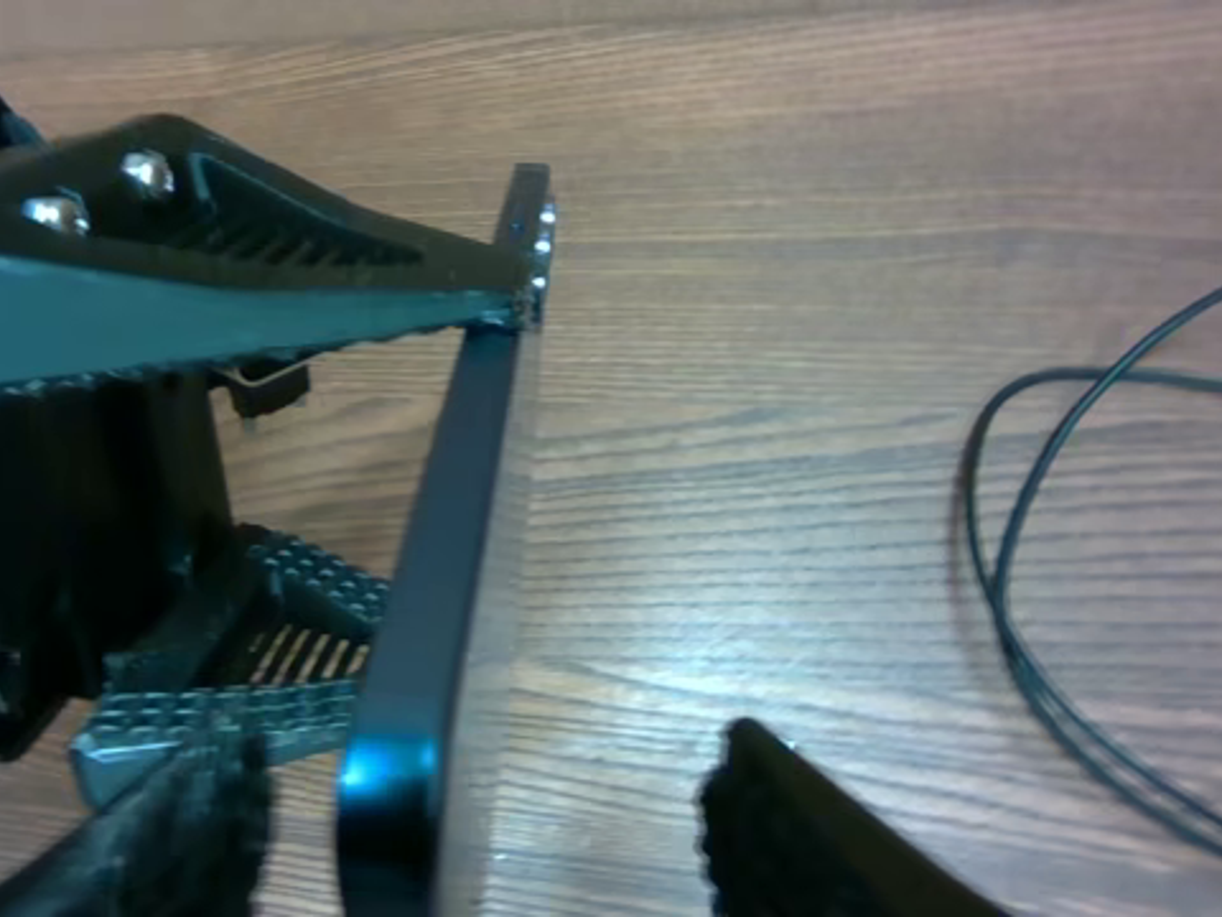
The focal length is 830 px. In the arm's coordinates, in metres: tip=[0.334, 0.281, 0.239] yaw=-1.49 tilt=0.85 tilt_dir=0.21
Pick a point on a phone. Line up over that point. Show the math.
Phone: pixel (446, 510)
Going straight down, the gripper lands at: (499, 759)
Gap right in the image ≈ -0.002 m
Gap up in the image ≈ 0.022 m
Image right, in the arm's axes = (cos(yaw), sin(yaw)) = (cos(-1.49), sin(-1.49)) = (0.081, -0.997)
Image up, in the arm's axes = (-sin(yaw), cos(yaw)) = (0.997, 0.081)
Move = gap right · image right + gap up · image up = -0.002 · (0.081, -0.997) + 0.022 · (0.997, 0.081) = (0.022, 0.004) m
Goal = tip + move = (0.334, 0.281) + (0.022, 0.004) = (0.356, 0.285) m
Length of the move = √(0.022² + 0.004²) = 0.022 m
Lined up to begin with (within 0.02 m)? 0.022 ≥ 0.02, so no
